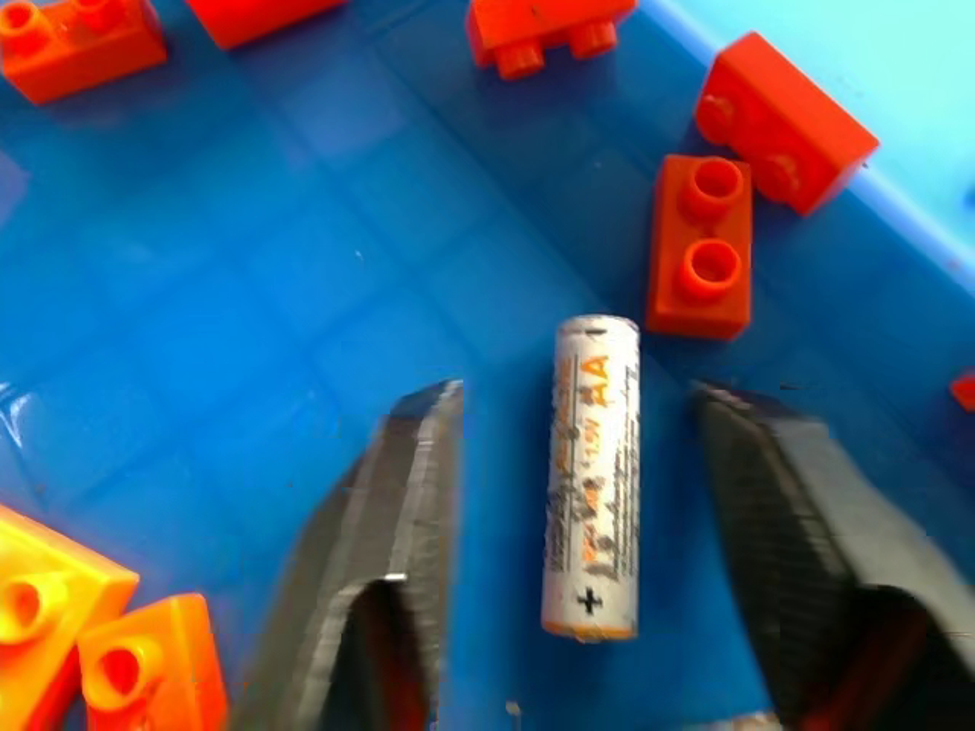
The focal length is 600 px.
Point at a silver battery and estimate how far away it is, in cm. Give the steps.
Pixel: (594, 474)
Endpoints: (588, 642), (597, 316)
Apparent span = sqrt((597 - 588)^2 + (642 - 316)^2) = 326 px
True span: about 5.1 cm
Distance from the camera = focal length * true span / apparent span = 600 * 5.1 / 326 = 9.4 cm
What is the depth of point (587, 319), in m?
0.10
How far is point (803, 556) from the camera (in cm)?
6.4
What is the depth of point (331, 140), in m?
0.14
